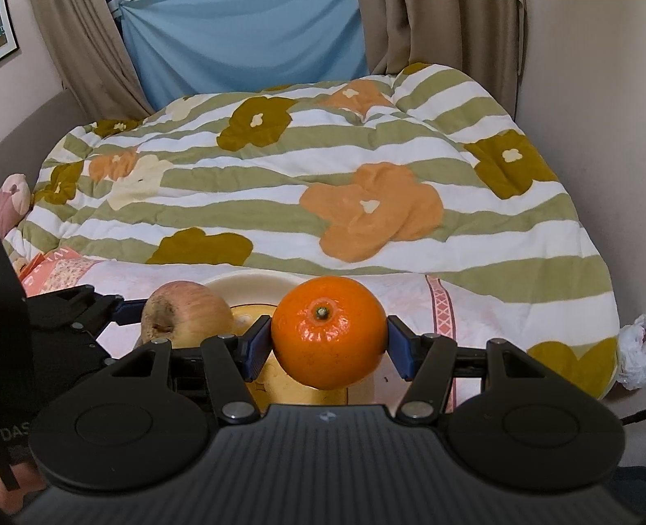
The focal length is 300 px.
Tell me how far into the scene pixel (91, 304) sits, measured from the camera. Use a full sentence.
The range from the camera to pixel (91, 304) is 0.167 m.
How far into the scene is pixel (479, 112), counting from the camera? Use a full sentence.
The range from the camera to pixel (479, 112) is 0.684 m.
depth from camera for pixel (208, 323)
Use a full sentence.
The distance from the camera to pixel (208, 323) comes out to 0.188 m.
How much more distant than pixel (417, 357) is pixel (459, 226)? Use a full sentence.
Depth-wise, pixel (459, 226) exceeds pixel (417, 357) by 0.416 m.
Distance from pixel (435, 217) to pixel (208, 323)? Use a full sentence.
A string stretched from pixel (208, 323) to pixel (435, 217) would measure 0.459 m.
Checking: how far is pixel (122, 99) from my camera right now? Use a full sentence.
Pixel (122, 99) is at a depth of 1.133 m.
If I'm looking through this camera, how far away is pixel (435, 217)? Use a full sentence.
The distance from the camera to pixel (435, 217) is 0.529 m.
